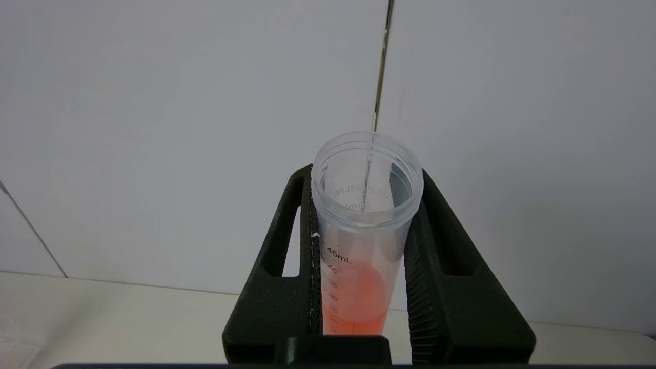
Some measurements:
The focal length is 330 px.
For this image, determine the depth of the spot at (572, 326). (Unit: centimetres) Looking through the camera, the spot at (572, 326) is about 43.7 cm away.
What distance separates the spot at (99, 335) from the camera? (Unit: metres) Seen from the camera, the spot at (99, 335) lies at a depth of 0.404 m.
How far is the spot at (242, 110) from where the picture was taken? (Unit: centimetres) Measured from the camera, the spot at (242, 110) is 29.3 cm away.
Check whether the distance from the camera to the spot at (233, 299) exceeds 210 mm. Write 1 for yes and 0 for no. 1
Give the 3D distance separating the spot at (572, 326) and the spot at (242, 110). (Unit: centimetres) Going straight from the spot at (572, 326) to the spot at (242, 110) covers 49.1 cm.
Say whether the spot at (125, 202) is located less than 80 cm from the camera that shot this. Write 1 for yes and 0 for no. 1
